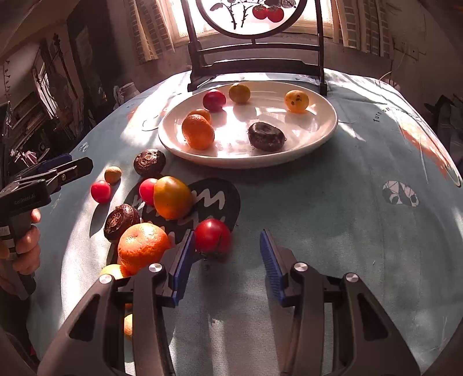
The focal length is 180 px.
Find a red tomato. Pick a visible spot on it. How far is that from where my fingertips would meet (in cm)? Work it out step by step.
Where the fingertips would meet: at (230, 237), depth: about 12.9 cm
Red tomato: at (213, 237), depth: about 12.4 cm
Ahead = object depth - fingertip depth = 12.4 - 12.9 = -0.5 cm
Right of the fingertips: about -1.3 cm
Down from the fingertips: about -0.2 cm
Distance = sqrt(ahead^2 + right^2 + down^2) = sqrt((-0.5)^2 + (-1.3)^2 + (-0.2)^2) = 1.4 cm
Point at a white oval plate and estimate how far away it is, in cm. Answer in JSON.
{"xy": [306, 131], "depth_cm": 21.8}
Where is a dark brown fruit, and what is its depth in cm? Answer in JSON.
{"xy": [266, 137], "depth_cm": 18.2}
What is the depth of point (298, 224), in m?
0.142
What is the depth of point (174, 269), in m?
0.077
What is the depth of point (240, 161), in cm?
15.4
